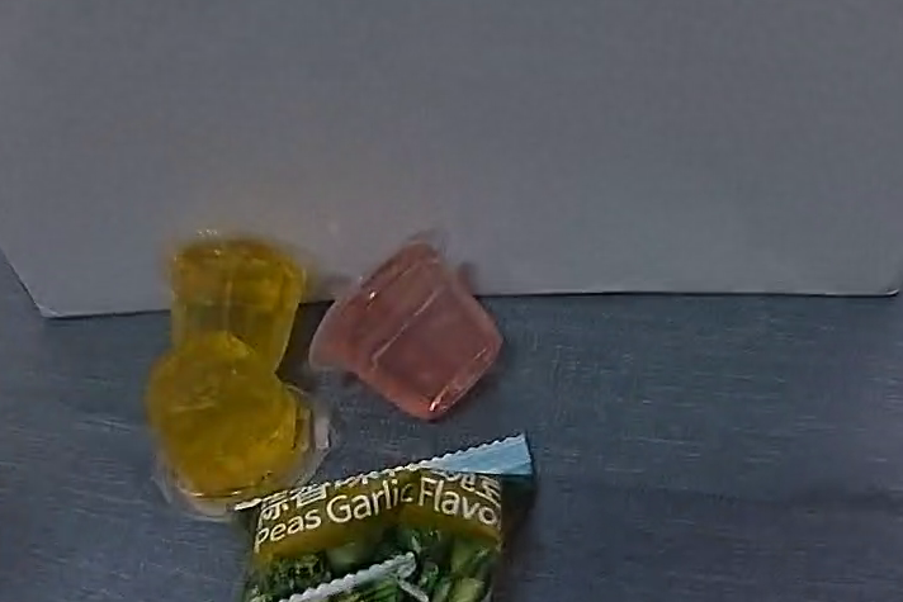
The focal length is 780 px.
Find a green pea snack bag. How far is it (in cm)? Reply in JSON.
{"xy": [373, 570], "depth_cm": 14.0}
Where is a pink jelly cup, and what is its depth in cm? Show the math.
Pixel: (409, 330)
Edges: (354, 287), (464, 396)
Apparent size = √((464 - 354)² + (396 - 287)²) = 155 px
Real size ≈ 3.7 cm
Distance = focal length · real size / apparent size = 780 · 3.7 / 155 = 18.6 cm
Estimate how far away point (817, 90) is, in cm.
15.5
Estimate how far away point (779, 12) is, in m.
0.142
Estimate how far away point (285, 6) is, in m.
0.158
